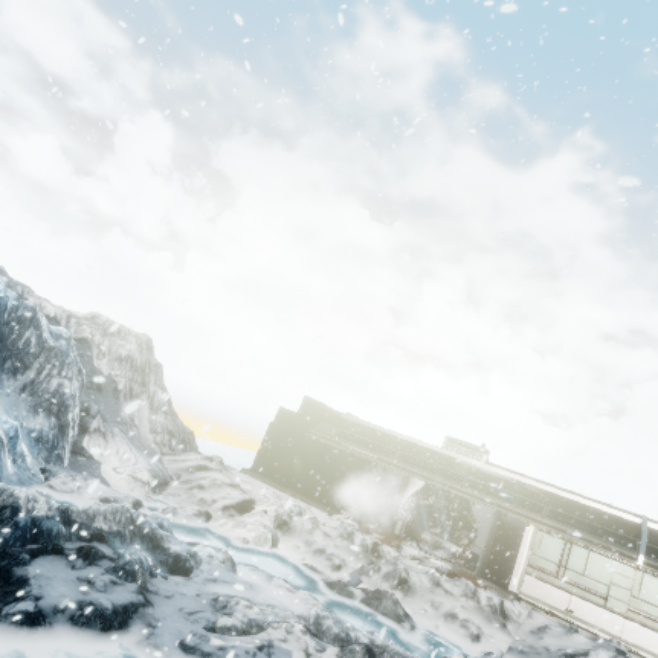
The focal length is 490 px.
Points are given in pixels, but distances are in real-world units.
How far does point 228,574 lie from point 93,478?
7.11 m

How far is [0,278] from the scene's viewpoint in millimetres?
20988

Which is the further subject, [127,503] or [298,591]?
[127,503]

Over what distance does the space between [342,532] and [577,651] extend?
28.3ft

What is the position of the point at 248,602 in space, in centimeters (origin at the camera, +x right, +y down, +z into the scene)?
(-170, 608, 1091)

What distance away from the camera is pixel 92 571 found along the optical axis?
973cm

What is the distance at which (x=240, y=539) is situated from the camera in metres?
16.5

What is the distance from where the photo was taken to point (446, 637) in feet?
46.2

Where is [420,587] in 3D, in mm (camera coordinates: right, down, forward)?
(3209, 8868, 16163)

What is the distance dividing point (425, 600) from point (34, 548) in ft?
37.8

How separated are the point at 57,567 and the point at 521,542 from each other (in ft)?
53.7

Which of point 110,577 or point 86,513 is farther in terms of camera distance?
point 86,513

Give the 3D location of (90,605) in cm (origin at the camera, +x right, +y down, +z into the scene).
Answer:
(-398, 477, 876)

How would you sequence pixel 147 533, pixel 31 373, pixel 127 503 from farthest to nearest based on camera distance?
pixel 31 373 > pixel 127 503 > pixel 147 533

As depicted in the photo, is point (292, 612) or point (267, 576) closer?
point (292, 612)

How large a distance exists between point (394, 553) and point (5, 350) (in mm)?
16618

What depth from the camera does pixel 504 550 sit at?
19044 mm

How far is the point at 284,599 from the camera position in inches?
505

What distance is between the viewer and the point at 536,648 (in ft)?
46.8

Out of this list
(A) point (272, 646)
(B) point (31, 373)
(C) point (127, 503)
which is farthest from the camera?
(B) point (31, 373)

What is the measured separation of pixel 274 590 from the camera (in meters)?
13.2

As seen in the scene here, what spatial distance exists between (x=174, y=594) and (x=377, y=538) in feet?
37.5

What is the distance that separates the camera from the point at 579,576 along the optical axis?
56.9 feet
